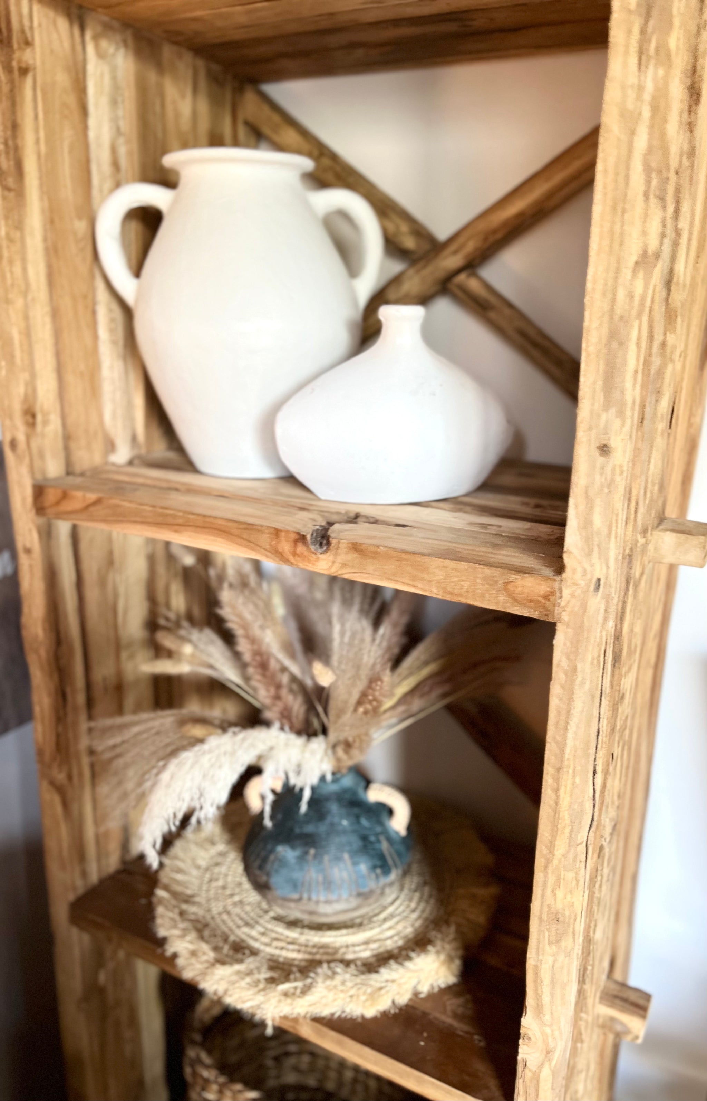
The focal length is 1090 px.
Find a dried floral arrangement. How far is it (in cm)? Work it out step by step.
Pixel: (294, 687)
Opposite edges: (99, 770), (515, 618)
Apparent span = √((515 - 99)² + (770 - 618)²) = 443 px
Actual span ≈ 50.5 cm
Distance = focal length · actual span / apparent span = 1090 · 50.5 / 443 = 124.3 cm
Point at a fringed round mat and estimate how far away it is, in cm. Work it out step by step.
Pixel: (324, 955)
Opposite edges: (158, 931), (492, 912)
Apparent span = √((492 - 158)² + (931 - 912)²) = 335 px
Actual span ≈ 38.0 cm
Distance = focal length · actual span / apparent span = 1090 · 38.0 / 335 = 123.6 cm
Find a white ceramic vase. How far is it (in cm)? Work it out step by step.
Pixel: (239, 296)
Opposite edges: (232, 477), (243, 149)
Apparent span = √((243 - 232)² + (477 - 149)²) = 328 px
Actual span ≈ 34.5 cm
Distance = focal length · actual span / apparent span = 1090 · 34.5 / 328 = 114.6 cm
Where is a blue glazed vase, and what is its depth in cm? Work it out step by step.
Pixel: (327, 852)
Opposite edges: (243, 863), (411, 839)
Apparent span = √((411 - 243)² + (863 - 839)²) = 170 px
Actual span ≈ 19.3 cm
Distance = focal length · actual span / apparent span = 1090 · 19.3 / 170 = 123.7 cm
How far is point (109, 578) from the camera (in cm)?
135.6
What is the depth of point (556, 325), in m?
1.273
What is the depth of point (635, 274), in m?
0.856
